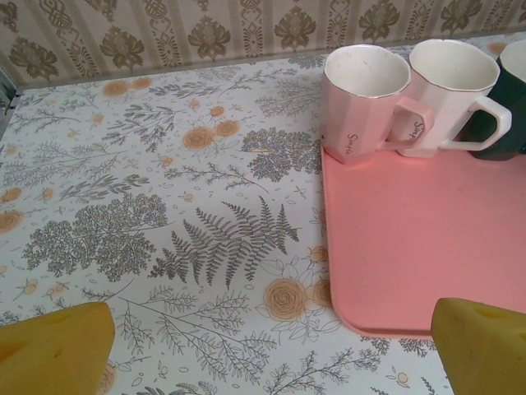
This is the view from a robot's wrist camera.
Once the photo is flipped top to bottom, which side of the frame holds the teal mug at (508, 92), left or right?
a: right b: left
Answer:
a: right
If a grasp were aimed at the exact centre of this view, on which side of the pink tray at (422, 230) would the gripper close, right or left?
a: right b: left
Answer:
b: left
